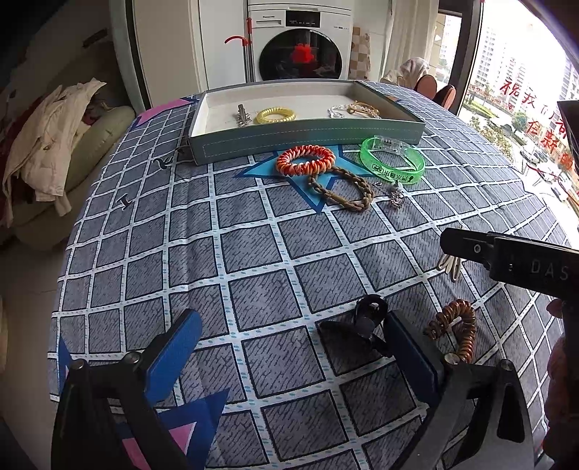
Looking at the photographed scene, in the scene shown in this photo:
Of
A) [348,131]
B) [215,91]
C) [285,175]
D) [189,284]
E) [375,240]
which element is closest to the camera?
[189,284]

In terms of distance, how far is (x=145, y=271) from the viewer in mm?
141

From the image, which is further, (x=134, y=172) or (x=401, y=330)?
(x=134, y=172)

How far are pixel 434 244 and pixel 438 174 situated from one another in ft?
0.395

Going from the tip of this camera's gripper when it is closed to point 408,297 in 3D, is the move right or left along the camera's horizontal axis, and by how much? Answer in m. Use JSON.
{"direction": "right", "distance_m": 0.076}

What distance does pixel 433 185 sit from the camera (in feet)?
0.658

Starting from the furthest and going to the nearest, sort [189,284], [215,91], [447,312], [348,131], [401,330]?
[215,91] > [348,131] > [189,284] > [447,312] > [401,330]

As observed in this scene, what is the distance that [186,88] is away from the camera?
0.751 metres

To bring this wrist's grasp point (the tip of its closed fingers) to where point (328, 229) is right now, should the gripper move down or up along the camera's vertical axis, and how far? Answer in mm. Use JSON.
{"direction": "up", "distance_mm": 48}

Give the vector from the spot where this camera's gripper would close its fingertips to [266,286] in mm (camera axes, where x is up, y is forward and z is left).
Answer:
(11, 4, 15)

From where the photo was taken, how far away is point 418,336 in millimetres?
77

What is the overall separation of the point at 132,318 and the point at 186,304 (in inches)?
1.82

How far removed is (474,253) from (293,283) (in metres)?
0.116

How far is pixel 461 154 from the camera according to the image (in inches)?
10.02

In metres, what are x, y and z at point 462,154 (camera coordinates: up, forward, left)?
(0.148, 0.255, -0.271)

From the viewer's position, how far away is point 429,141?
26.3 centimetres

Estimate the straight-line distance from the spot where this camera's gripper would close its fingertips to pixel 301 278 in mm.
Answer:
19

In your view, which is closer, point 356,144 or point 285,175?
point 285,175

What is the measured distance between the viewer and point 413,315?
122mm

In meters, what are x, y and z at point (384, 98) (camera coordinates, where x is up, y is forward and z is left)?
(0.248, 0.287, -0.153)

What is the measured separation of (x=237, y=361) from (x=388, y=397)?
86mm

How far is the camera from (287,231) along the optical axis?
160 millimetres

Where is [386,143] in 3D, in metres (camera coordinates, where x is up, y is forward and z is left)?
(0.122, 0.224, -0.110)

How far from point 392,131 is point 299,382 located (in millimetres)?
274

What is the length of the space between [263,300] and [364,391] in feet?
0.261

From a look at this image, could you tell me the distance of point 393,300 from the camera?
128mm
